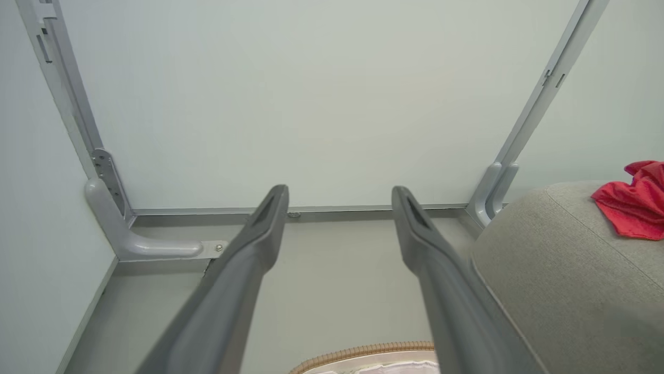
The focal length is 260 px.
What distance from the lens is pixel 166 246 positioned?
0.524 m

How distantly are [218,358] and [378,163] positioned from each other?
640mm

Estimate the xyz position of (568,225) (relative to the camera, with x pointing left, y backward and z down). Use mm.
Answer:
(-390, -409, 63)

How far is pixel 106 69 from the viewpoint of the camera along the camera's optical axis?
423 mm

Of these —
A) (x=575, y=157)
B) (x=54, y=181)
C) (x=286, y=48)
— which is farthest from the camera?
(x=575, y=157)

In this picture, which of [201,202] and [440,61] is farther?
[201,202]

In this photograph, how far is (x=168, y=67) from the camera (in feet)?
1.449

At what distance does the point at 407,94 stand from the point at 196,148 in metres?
0.474

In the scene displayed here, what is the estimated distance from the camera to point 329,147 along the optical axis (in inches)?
23.98

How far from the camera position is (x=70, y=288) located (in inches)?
14.72

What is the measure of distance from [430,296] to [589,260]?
18.56 inches

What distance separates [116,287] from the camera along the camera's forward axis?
0.533 meters

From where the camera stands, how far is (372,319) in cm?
56.6

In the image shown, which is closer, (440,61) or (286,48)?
(286,48)

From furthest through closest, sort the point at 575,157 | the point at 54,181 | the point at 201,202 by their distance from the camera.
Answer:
the point at 575,157 > the point at 201,202 > the point at 54,181

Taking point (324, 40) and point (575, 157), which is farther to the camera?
point (575, 157)

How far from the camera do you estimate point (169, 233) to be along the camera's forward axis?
26.01 inches

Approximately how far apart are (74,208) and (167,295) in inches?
10.04

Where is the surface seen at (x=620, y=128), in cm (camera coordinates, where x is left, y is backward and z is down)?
(-92.5, -76.6, -18.5)

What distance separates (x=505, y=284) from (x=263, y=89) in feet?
1.978

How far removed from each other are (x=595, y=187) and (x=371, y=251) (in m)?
0.495

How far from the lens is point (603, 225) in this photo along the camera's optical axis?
0.382 meters

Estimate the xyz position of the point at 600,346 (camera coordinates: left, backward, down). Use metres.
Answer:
(-0.375, -0.338, 0.225)
